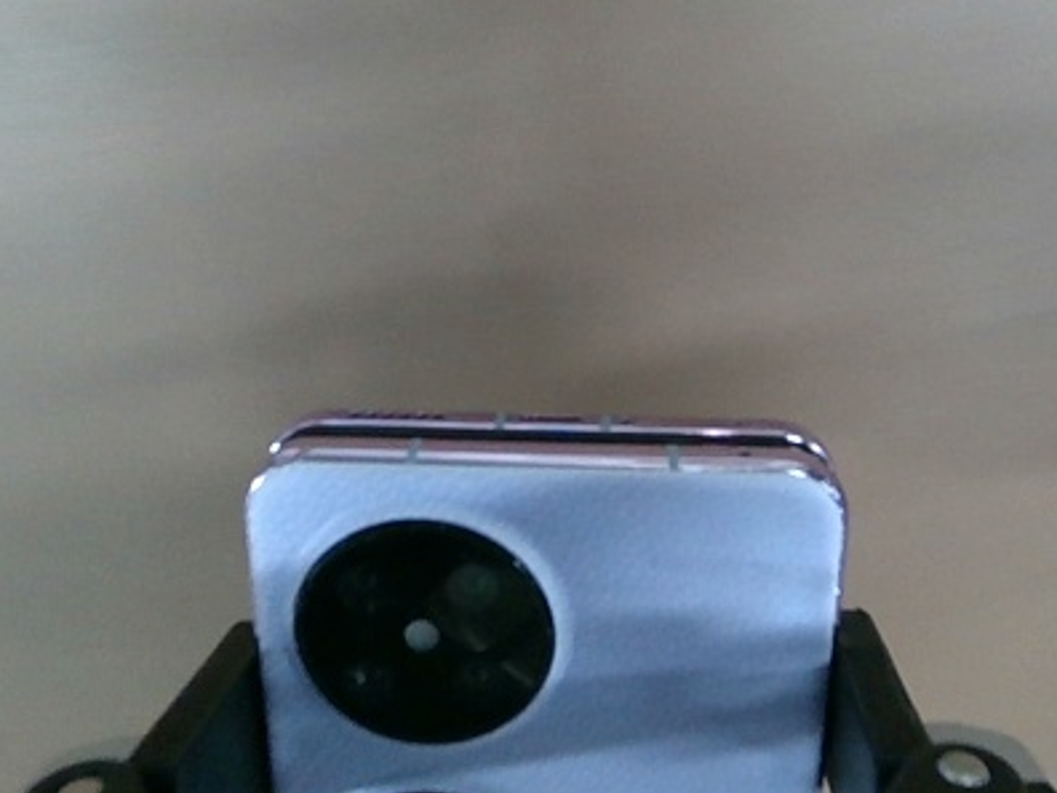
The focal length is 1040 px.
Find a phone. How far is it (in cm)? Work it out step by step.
Position in the image: (548, 660)
Opposite edges: (262, 659), (828, 659)
Size in pixels = 828 - 262 = 566 px
True size ≈ 7.5 cm
Depth = focal length × true size / size in pixels = 1040 × 7.5 / 566 = 13.8 cm
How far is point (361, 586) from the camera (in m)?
0.13
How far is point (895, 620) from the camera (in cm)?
27.5
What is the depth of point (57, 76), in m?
0.25
